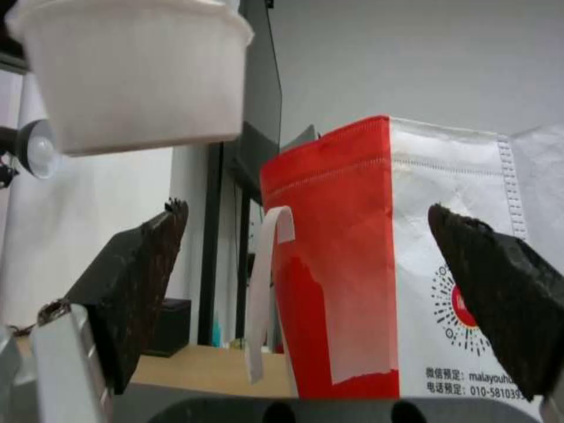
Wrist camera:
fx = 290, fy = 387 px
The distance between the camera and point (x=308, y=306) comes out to 212 millimeters.
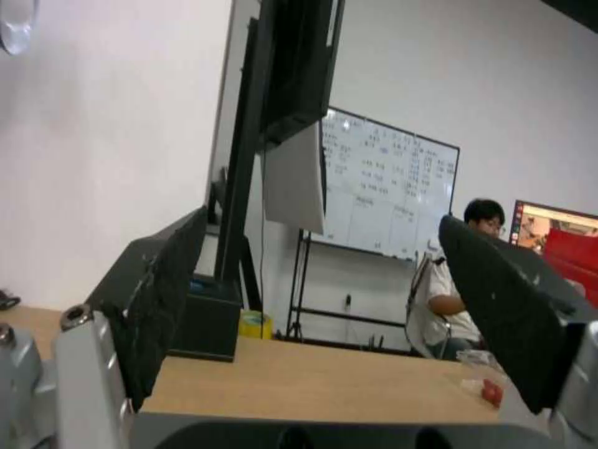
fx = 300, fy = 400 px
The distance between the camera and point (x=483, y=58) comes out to 3117 millimeters.
